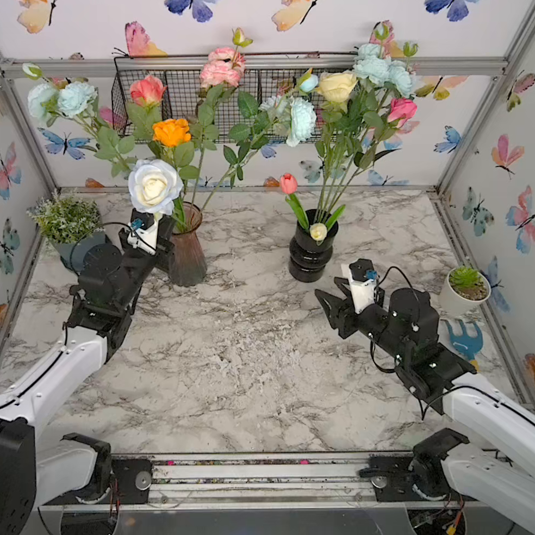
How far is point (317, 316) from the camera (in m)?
0.970
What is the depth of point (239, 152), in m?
0.771
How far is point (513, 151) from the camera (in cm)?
96.4
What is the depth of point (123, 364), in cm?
89.9
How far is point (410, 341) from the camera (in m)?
0.619
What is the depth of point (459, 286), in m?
0.919
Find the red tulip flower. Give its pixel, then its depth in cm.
(289, 184), 82.3 cm
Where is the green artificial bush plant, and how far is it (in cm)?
(66, 219), 93.4 cm
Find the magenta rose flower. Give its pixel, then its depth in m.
(402, 109), 0.782 m
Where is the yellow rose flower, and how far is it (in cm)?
(335, 87), 78.5 cm
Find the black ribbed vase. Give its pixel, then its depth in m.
(312, 241), 0.788 m
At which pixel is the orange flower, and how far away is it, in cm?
(172, 132), 81.4 cm
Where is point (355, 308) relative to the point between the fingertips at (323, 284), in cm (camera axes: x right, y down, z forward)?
3.2, 2.7, -9.9
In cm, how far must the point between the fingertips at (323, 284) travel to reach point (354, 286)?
11.3
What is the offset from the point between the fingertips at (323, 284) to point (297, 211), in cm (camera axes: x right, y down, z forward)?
-3.8, -14.8, 8.9
